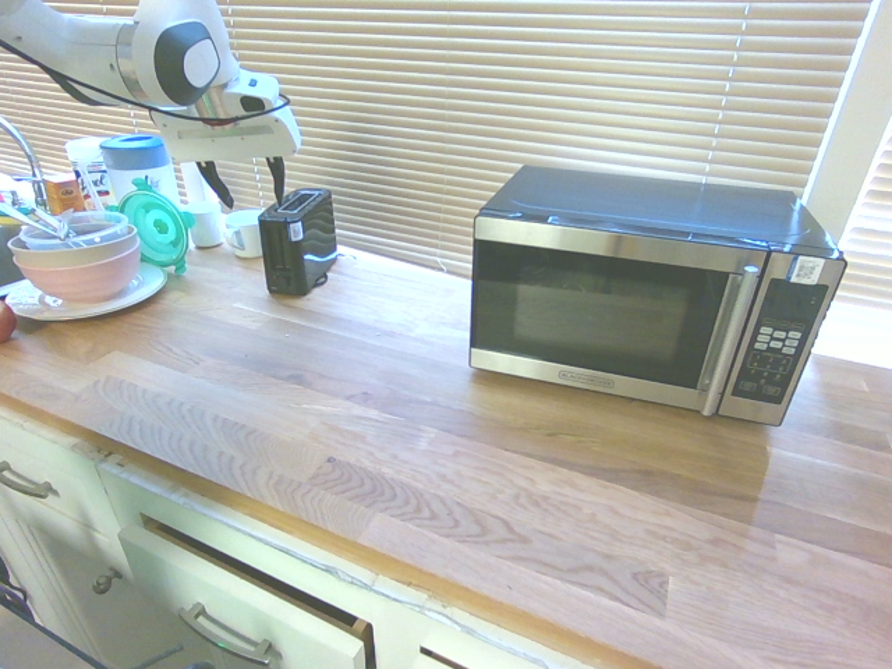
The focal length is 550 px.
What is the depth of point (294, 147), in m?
0.830
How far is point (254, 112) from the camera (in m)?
0.775
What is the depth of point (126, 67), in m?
0.621
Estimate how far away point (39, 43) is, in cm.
58.4
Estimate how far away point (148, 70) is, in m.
0.618
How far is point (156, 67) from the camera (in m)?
0.616
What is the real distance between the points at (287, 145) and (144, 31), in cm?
24.2
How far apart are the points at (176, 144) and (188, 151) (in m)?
0.019
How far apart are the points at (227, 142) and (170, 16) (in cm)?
20.6
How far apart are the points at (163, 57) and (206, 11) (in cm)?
10.7
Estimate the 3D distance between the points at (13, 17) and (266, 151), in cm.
38.2
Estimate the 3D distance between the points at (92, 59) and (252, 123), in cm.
21.3
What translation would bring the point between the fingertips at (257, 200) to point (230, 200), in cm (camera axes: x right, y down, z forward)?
-3.9, 0.3, -1.4
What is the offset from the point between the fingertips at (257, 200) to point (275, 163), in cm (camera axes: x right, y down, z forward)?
5.1, -4.1, -6.6
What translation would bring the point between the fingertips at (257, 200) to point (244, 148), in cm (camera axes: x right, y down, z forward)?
1.4, -5.4, -9.7
